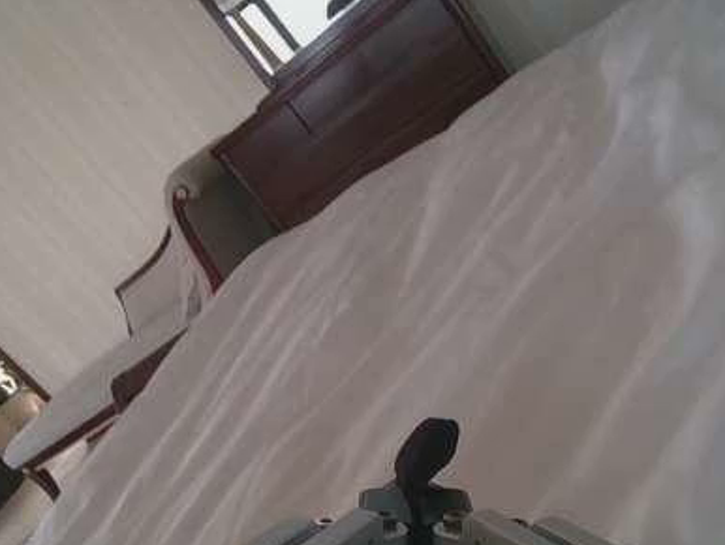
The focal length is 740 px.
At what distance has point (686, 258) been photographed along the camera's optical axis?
464 mm

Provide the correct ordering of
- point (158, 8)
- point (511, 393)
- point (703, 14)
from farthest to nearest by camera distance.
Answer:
point (158, 8)
point (703, 14)
point (511, 393)

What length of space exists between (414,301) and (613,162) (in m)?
0.224

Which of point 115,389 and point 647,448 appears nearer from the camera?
point 647,448

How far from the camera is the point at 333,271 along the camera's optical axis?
100.7cm

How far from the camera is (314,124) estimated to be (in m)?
3.026

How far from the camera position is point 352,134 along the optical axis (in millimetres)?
3014

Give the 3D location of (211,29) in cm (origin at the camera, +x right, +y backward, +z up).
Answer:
(-68.4, -343.7, 109.7)

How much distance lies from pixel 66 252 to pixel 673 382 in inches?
160.08

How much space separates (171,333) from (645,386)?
300.7 cm

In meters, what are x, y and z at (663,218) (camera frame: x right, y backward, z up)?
(0.217, -0.527, 0.038)

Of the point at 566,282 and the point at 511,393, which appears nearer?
the point at 511,393

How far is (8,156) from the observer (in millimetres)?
3859

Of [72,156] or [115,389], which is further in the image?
[72,156]

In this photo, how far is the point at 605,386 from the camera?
41.9cm

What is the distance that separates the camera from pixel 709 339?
39.0 centimetres

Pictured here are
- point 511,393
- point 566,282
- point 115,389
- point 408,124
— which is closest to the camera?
point 511,393

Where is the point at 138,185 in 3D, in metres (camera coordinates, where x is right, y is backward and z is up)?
(-1.142, -3.811, 0.439)

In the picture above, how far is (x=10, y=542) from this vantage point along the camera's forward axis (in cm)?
380.6

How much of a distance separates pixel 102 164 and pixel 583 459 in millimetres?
3759

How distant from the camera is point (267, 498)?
22.12 inches

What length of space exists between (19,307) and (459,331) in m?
4.180

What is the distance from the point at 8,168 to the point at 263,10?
5.351 ft
